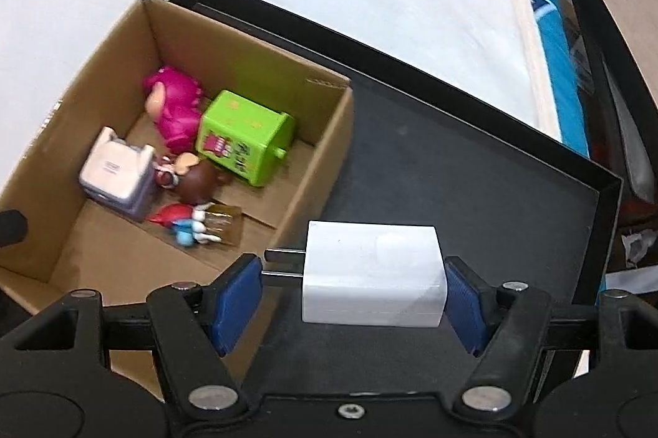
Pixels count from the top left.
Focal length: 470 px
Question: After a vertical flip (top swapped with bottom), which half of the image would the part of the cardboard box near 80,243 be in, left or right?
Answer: left

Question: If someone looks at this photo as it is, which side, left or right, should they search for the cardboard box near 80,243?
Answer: left

